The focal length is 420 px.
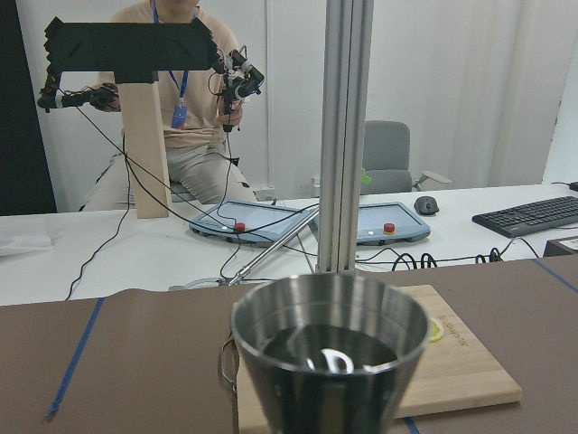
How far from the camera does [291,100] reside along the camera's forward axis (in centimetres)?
254.2

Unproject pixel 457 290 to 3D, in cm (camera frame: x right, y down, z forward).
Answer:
(28.6, 12.1, 71.5)

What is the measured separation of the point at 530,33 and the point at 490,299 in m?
2.104

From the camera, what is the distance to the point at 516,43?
2.323 meters

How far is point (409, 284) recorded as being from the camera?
28.87 inches

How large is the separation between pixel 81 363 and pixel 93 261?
1.731 ft

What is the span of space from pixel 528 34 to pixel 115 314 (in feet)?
8.084

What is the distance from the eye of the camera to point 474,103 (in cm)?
260.7

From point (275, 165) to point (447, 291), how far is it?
2.051 metres

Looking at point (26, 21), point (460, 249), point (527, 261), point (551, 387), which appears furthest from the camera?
point (26, 21)

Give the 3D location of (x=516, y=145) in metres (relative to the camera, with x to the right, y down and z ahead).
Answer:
(1.286, -0.421, 2.380)

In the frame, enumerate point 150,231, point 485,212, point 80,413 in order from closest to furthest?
point 80,413 < point 150,231 < point 485,212

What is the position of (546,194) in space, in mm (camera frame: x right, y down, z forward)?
(901, -86, 1468)

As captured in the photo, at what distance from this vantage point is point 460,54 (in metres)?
2.606

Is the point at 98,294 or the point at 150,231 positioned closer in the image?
the point at 98,294

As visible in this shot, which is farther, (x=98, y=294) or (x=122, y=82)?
(x=122, y=82)

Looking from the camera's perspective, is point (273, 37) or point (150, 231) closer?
point (150, 231)

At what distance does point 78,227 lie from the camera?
1.223 m

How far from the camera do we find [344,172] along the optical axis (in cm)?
65.7

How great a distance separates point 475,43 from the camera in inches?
99.91

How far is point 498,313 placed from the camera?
2.149ft

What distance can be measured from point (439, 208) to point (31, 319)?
1147mm

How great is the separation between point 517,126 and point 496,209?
1.292 m
